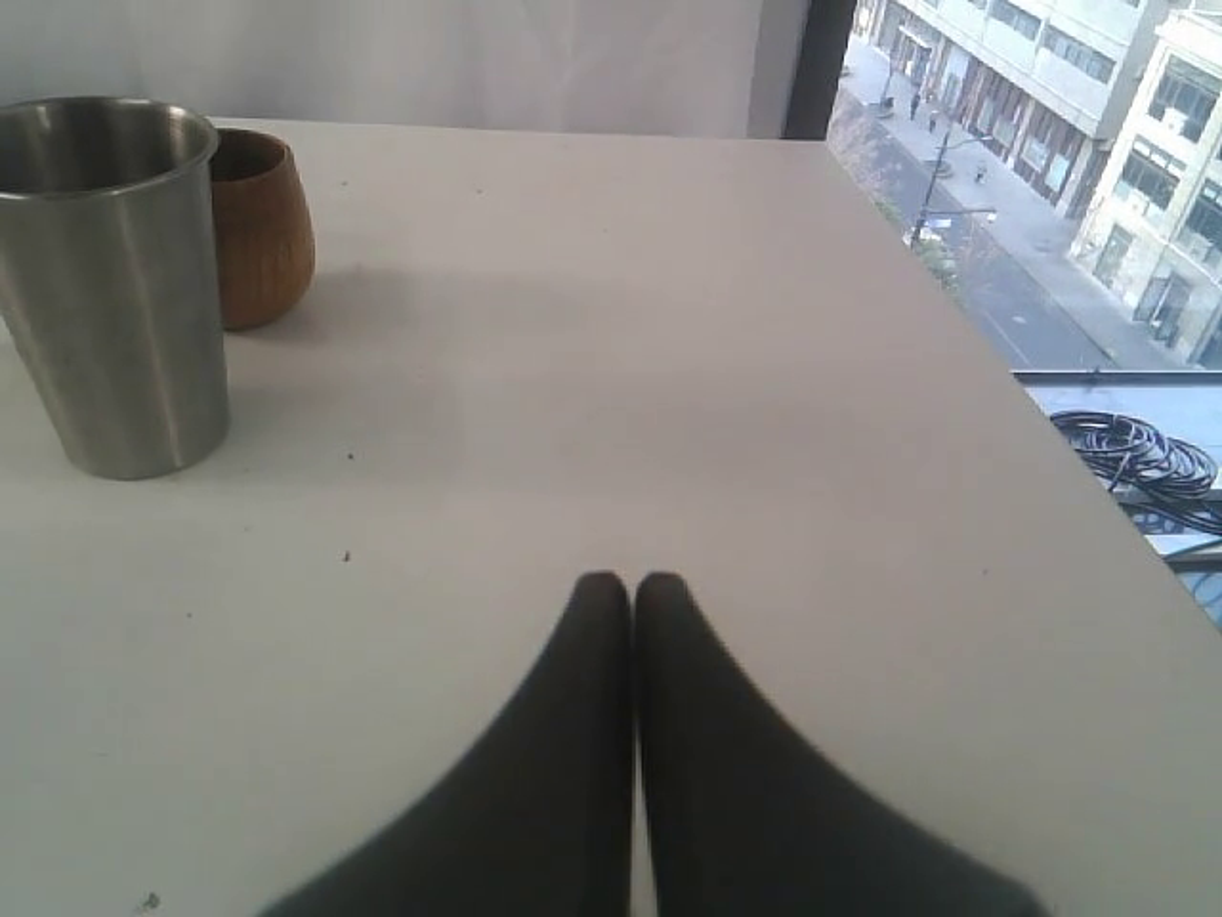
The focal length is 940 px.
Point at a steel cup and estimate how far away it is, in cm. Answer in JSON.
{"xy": [117, 287], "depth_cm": 33.3}
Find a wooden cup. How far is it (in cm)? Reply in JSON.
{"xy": [262, 226], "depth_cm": 45.2}
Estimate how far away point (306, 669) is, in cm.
32.1
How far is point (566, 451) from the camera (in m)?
0.434
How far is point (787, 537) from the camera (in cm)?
40.2
